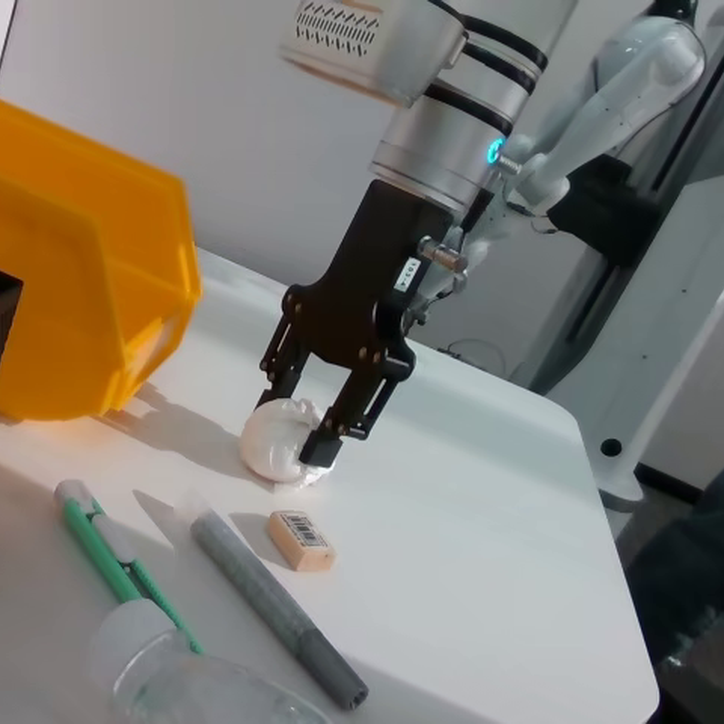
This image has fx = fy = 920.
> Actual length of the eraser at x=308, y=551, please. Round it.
4 cm
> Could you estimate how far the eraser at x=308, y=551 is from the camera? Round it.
44 cm
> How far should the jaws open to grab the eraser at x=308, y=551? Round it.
2 cm
